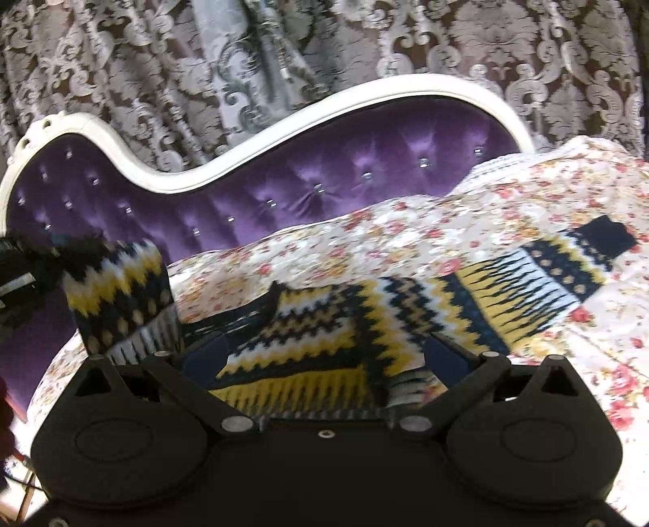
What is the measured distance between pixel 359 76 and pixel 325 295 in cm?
36.5

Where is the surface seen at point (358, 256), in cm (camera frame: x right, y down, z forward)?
(3.7, -1.2, 37.8)

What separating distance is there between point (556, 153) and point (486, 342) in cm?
40.7

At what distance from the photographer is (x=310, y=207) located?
0.503 metres

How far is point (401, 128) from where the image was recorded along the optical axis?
0.427 meters

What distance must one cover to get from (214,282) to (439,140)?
416 mm

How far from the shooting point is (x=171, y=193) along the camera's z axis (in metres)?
0.566

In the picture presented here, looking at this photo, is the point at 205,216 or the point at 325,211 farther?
the point at 205,216

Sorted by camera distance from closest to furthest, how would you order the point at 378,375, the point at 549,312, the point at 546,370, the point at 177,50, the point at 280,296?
1. the point at 546,370
2. the point at 378,375
3. the point at 549,312
4. the point at 280,296
5. the point at 177,50

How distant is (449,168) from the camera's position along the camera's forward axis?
436mm

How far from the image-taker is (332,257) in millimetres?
397

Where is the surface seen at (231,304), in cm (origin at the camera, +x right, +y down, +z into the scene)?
(-12.8, 5.1, 38.6)

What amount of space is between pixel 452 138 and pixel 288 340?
38.2cm

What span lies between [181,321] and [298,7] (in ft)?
1.764

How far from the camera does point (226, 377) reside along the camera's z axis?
0.272 metres

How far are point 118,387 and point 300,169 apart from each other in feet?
1.517

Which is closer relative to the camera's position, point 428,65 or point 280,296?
point 280,296

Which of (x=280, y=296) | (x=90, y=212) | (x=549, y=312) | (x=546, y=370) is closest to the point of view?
(x=546, y=370)

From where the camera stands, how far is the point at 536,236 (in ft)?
0.928

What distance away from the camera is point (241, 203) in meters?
0.534

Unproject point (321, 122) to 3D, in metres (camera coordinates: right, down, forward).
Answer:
(-0.011, -0.235, 0.457)

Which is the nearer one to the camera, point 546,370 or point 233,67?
point 546,370

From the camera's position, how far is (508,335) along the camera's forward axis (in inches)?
8.09
